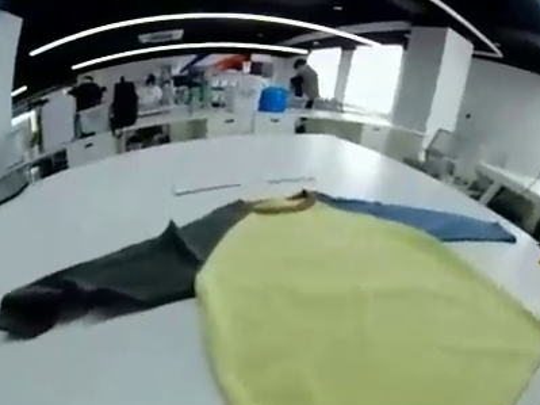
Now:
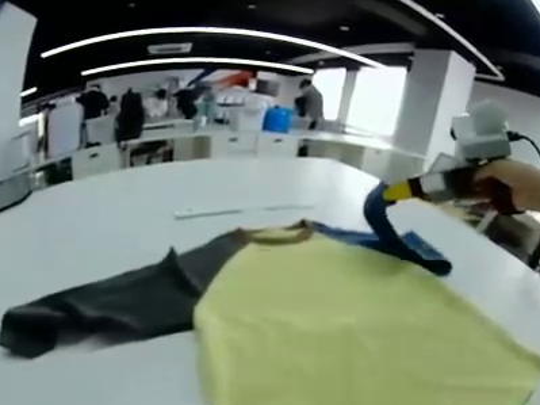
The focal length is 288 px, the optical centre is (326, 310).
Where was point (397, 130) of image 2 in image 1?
[395, 108]
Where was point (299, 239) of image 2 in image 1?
[301, 207]
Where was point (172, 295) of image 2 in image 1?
[173, 266]
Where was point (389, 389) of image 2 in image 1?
[398, 351]
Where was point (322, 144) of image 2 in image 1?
[320, 122]
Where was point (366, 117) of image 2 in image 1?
[363, 95]
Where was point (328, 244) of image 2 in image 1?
[330, 212]
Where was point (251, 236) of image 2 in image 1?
[252, 206]
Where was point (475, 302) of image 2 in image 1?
[481, 269]
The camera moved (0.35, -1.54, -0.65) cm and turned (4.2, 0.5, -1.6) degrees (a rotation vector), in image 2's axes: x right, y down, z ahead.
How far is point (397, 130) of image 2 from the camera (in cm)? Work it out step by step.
Match in image 1: (395, 108)
Lens distortion: too large to triangulate
Depth ≈ 375.5 cm
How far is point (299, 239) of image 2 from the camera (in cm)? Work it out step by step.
Match in image 1: (301, 207)
Lens distortion: small
With the camera's turn undone = (301, 207) rotated by (-4.2, -0.5, 1.6) degrees = (302, 230)
Disparity in y = 230 − 239 = -9 px, too small to triangulate
Depth ≈ 44.3 cm
